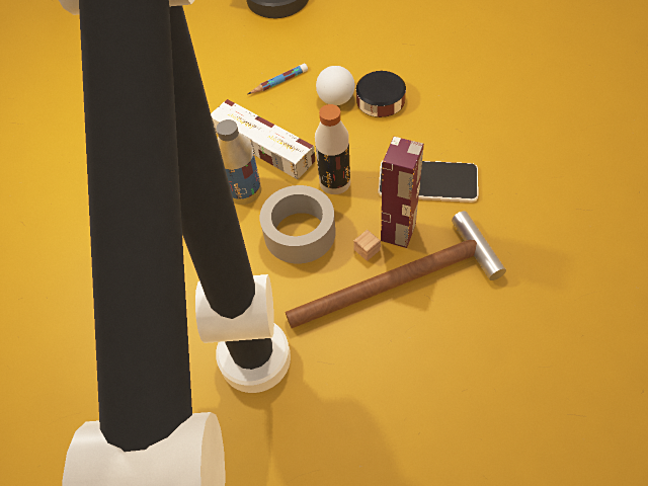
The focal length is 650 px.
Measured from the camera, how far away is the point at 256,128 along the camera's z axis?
105.8cm

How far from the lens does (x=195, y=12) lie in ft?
4.251

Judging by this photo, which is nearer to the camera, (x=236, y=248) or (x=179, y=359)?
(x=179, y=359)

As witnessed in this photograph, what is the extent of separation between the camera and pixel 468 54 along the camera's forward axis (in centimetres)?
118.0

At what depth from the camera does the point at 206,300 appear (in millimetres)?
718

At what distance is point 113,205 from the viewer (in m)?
0.381

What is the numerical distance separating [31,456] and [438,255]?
60.0cm

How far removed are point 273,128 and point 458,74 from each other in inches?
13.96

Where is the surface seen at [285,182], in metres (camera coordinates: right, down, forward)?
(-0.063, -0.097, 1.041)

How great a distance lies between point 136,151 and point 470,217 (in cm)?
66.1

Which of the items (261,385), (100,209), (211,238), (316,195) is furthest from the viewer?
(316,195)

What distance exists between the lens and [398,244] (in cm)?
95.8

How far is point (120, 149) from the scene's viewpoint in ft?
1.257

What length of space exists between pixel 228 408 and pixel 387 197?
34.9cm

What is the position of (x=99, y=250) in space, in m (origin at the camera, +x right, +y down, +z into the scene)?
(-0.134, 0.005, 0.385)

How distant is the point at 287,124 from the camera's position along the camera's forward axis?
111.2cm

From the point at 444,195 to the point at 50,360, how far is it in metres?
0.622

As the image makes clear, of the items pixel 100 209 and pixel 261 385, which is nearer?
pixel 100 209

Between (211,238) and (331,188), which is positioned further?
(331,188)

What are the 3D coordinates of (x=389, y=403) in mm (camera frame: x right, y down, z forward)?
(84, 207, 831)

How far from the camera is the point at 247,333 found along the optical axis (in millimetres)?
726

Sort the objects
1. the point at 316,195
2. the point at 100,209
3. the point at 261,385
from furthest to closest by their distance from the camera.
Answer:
the point at 316,195 > the point at 261,385 > the point at 100,209

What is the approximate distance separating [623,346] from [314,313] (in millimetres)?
412
